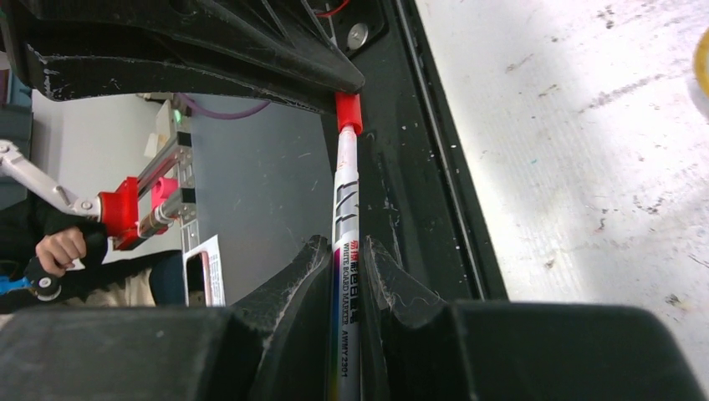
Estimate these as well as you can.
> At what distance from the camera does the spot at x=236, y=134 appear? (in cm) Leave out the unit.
60.3
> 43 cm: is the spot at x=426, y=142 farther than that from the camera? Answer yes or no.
no
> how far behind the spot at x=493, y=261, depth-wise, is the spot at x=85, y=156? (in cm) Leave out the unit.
192.7
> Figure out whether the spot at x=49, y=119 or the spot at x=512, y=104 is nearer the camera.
spot at x=512, y=104
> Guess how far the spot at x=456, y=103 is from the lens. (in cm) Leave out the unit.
32.5
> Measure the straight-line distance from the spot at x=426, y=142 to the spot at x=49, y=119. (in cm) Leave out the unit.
261.2
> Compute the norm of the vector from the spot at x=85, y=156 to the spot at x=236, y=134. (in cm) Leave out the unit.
218.0
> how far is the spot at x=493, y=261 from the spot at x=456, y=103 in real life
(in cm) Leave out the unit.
14.2
